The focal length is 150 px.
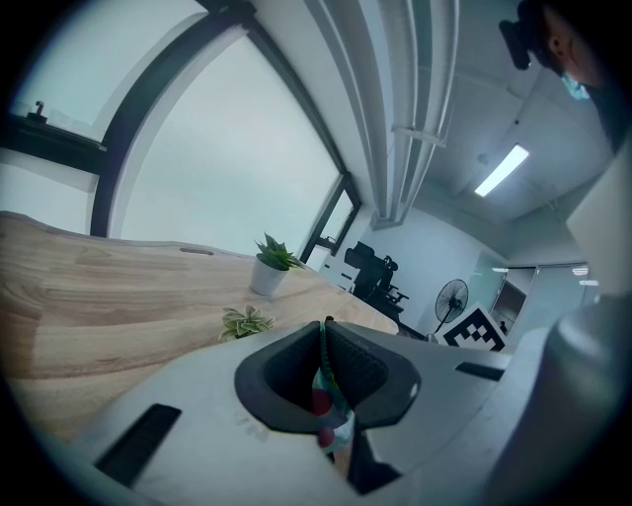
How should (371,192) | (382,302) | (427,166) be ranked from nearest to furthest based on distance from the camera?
(427,166), (371,192), (382,302)

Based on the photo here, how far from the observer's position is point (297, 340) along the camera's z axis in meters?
0.081

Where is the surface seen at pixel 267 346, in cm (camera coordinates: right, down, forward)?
(-2.7, 5.1, 7.0)

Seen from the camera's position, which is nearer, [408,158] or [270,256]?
[270,256]

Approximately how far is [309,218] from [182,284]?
1.391m

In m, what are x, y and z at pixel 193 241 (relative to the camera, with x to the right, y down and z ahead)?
(-0.707, -0.054, 0.699)

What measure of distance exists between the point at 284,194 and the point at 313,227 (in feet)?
2.077

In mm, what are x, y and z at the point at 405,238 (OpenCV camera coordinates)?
(1869, -269, 2916)

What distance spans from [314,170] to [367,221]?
143.4 centimetres

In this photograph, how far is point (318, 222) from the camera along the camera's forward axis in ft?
5.505

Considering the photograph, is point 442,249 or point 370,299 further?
point 442,249

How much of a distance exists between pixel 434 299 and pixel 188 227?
12.453ft

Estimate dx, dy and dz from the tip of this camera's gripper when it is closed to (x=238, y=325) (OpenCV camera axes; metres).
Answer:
(-0.119, 0.051, 0.072)

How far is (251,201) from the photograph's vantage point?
911 mm

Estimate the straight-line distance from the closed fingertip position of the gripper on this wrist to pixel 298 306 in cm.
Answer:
38.1

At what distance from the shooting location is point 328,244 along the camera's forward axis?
2214 millimetres

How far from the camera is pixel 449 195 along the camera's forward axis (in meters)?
2.577

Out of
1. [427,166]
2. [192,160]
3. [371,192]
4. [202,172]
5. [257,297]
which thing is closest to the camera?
[257,297]

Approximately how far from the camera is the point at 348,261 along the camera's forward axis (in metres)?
2.012

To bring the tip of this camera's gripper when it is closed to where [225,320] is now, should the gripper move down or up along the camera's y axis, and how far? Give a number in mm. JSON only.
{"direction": "down", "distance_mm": 52}

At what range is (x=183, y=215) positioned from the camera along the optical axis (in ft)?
1.962

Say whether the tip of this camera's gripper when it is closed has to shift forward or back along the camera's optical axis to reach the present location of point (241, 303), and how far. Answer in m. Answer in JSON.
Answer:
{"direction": "forward", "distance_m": 0.225}

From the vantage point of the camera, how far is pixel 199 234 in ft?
2.366

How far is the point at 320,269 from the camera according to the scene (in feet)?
4.806

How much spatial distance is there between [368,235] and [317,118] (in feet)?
8.764

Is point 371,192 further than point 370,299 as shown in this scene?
No

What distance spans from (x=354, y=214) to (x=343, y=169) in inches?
38.79
